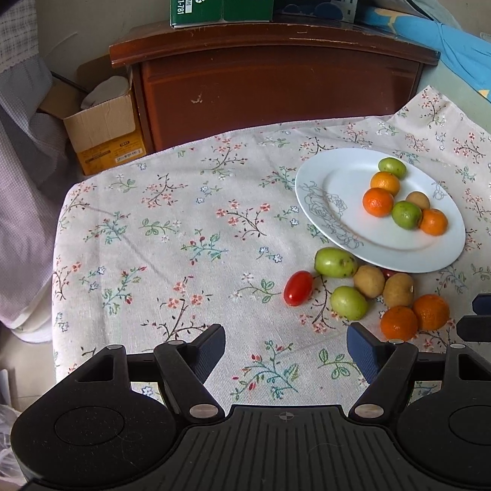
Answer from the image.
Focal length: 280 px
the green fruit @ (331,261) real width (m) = 0.025
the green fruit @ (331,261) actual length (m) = 0.037
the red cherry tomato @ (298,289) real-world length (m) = 0.032
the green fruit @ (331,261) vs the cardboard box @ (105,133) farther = cardboard box
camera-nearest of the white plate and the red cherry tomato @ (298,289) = red cherry tomato
